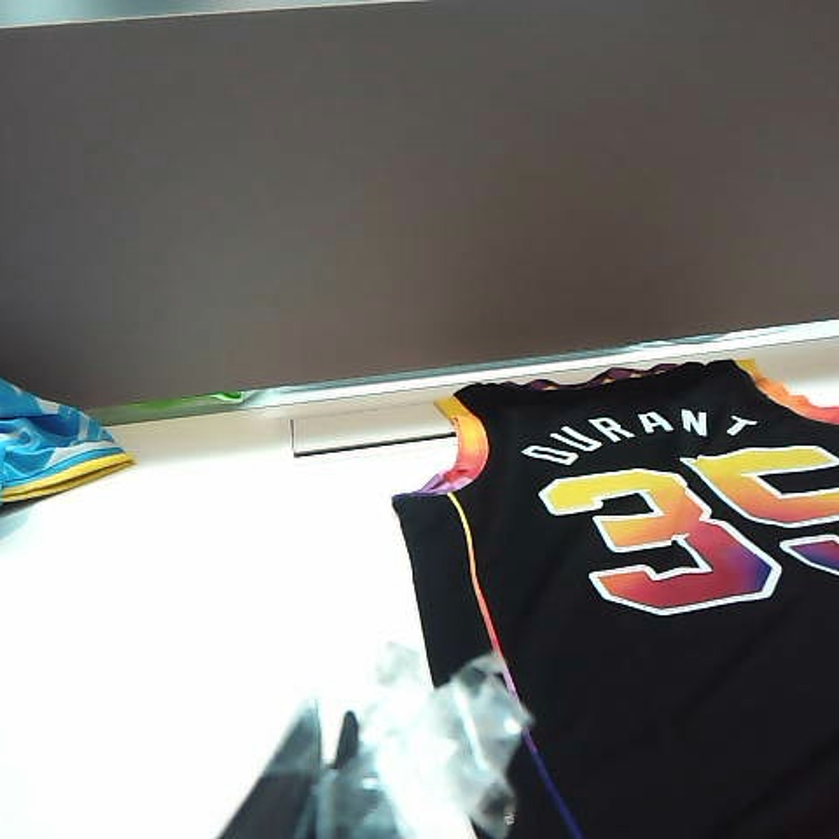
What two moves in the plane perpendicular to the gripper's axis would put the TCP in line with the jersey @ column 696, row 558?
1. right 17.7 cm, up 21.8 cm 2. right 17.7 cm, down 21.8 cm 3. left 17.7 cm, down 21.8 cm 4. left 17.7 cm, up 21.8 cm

2

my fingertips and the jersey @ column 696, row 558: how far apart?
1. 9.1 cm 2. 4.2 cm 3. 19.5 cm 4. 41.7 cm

4

